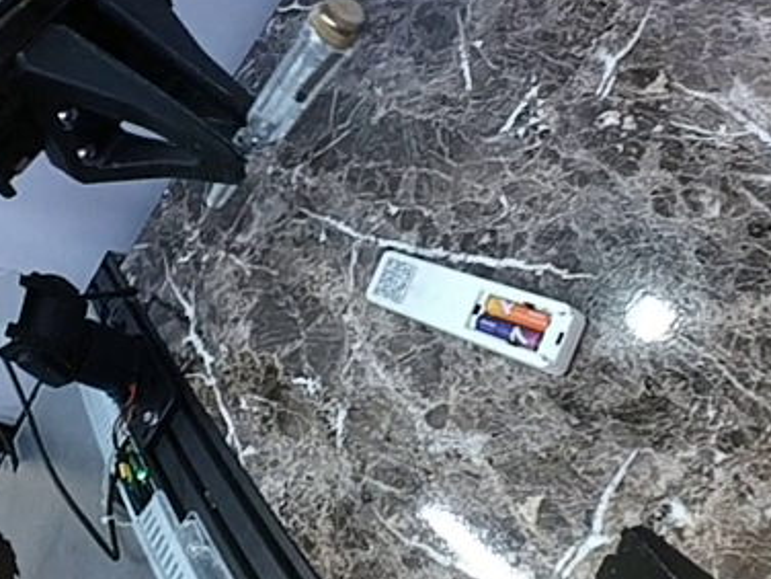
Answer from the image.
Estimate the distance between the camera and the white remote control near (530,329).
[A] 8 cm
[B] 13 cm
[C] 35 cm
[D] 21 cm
[C] 35 cm
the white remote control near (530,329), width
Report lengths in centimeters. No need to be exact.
4 cm
